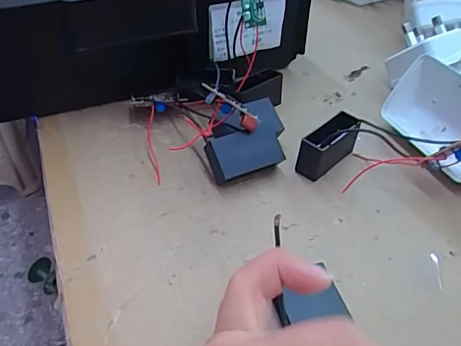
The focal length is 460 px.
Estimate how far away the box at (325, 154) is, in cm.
31.6
